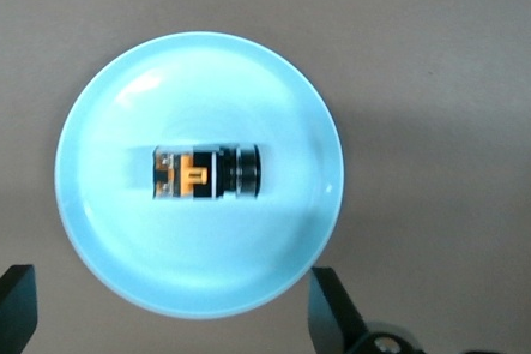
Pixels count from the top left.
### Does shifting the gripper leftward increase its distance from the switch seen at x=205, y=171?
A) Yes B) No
A) Yes

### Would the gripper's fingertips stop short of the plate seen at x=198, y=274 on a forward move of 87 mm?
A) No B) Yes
B) Yes

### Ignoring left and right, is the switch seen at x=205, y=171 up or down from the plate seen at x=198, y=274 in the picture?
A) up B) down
A) up

